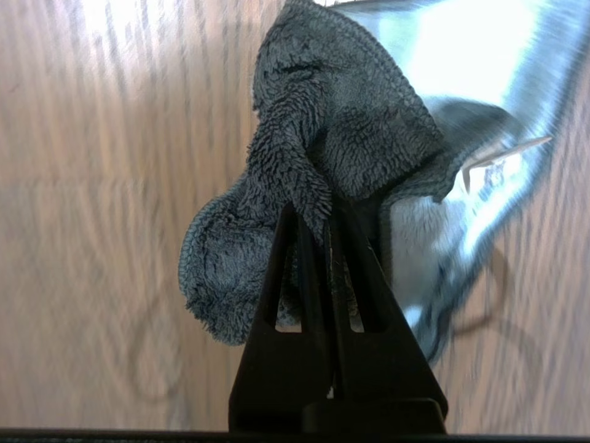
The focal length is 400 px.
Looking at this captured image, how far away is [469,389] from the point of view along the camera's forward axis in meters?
0.220

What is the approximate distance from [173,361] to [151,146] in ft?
0.430

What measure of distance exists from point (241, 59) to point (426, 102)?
0.087 metres

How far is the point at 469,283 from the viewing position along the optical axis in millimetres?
199

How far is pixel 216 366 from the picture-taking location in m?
0.238

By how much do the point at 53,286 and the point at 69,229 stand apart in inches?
1.66

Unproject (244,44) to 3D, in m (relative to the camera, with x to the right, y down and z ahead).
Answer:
(-0.024, -0.083, 0.183)

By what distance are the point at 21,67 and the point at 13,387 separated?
216 millimetres

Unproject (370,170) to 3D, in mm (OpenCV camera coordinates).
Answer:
(26, -19, 141)

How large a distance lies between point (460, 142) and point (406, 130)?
3.1 cm

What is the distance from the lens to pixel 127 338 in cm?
24.1

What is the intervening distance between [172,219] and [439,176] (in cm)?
13.7

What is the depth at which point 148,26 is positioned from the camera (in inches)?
7.32

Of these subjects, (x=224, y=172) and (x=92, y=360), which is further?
(x=92, y=360)

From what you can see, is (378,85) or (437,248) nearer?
(378,85)

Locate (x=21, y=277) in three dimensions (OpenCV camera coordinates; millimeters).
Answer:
(-172, 35, 239)

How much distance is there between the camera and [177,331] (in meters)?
0.234

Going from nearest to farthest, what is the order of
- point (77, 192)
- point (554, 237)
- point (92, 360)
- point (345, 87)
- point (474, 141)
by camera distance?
1. point (345, 87)
2. point (474, 141)
3. point (554, 237)
4. point (77, 192)
5. point (92, 360)

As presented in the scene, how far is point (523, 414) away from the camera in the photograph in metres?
0.220

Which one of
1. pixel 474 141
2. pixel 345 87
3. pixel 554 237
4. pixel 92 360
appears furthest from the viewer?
pixel 92 360

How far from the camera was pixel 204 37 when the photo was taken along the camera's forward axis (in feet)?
0.605

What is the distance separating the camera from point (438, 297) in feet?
0.635

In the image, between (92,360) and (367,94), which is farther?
(92,360)
